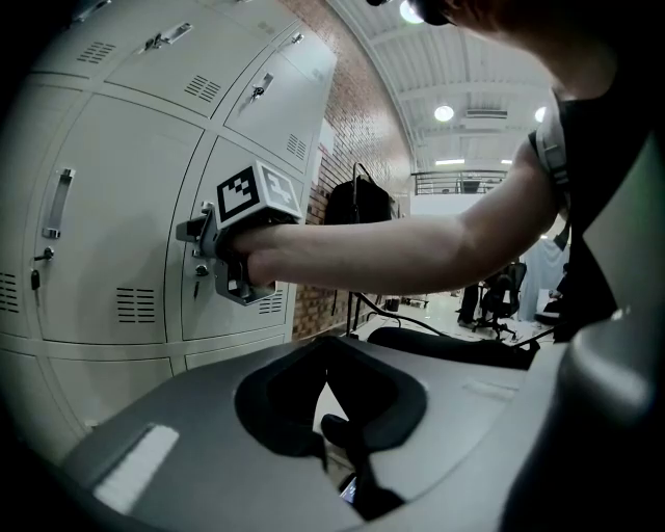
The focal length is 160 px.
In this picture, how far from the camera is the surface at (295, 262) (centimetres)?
14.3 cm from the camera.
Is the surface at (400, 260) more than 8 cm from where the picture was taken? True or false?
true
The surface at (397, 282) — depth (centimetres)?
Close to 14.0 cm.
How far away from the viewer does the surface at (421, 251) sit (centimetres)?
13.0 cm from the camera.
